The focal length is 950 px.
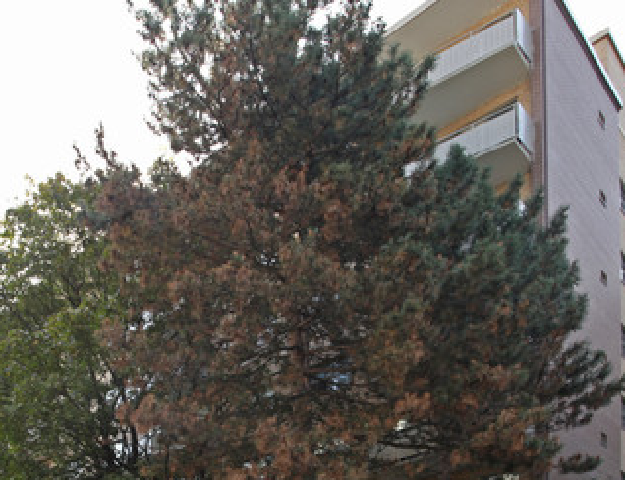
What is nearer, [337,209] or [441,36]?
[337,209]

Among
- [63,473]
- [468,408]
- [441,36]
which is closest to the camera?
[468,408]

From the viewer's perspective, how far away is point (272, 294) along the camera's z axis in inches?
594

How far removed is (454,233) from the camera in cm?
1662

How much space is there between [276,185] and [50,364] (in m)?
8.56

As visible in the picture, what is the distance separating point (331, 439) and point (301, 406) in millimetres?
1262

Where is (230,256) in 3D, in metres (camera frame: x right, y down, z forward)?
(-1.41, 0.29, 16.42)

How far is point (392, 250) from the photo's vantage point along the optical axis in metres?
15.4

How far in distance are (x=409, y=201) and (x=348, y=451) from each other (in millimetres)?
4506

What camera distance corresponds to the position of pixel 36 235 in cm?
2427

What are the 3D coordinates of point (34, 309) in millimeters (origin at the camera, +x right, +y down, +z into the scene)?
(-7273, 1802, 24213)

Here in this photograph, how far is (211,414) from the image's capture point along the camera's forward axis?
16264 millimetres

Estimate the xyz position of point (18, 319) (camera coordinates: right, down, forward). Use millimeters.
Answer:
(-7721, 2068, 24260)

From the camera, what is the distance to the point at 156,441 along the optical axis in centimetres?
1667

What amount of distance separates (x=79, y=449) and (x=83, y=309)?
3523mm

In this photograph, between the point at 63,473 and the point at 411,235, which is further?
the point at 63,473

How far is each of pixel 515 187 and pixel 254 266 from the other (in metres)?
5.47

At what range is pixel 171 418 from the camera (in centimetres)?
1563

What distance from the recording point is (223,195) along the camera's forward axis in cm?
1605

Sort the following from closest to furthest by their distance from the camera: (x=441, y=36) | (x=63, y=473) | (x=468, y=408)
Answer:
(x=468, y=408), (x=63, y=473), (x=441, y=36)

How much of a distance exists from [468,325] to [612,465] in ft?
48.4

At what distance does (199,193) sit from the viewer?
16.5 meters
